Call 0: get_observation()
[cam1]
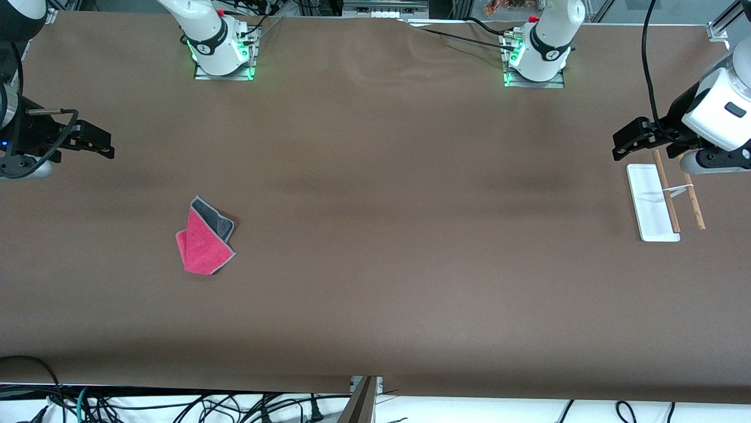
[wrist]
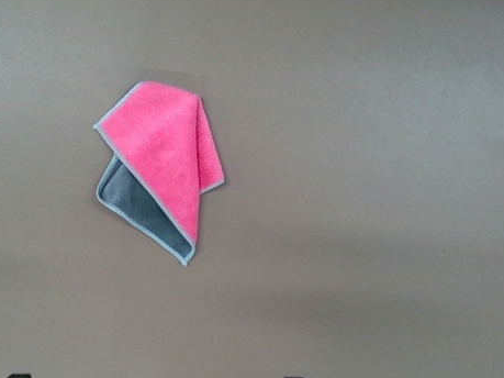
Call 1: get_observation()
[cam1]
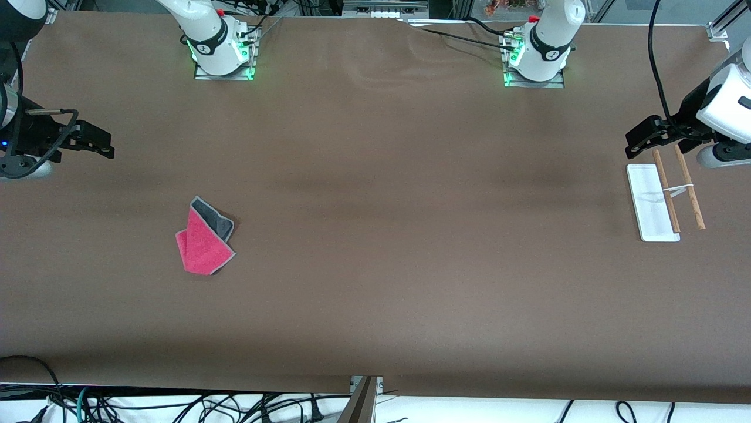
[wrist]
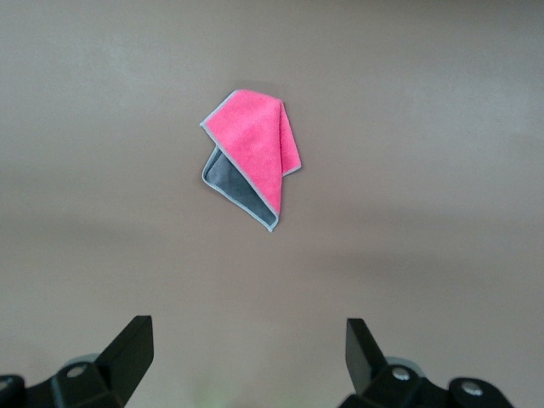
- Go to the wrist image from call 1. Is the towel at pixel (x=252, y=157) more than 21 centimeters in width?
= No.
